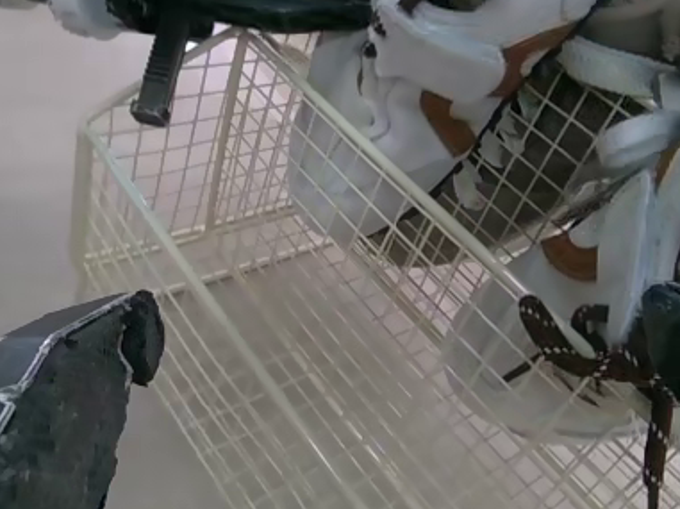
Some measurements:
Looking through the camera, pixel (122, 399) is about 3.7 inches away.
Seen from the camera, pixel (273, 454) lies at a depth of 12.2 inches.
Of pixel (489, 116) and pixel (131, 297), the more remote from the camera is pixel (489, 116).
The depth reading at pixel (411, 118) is 9.2 inches.
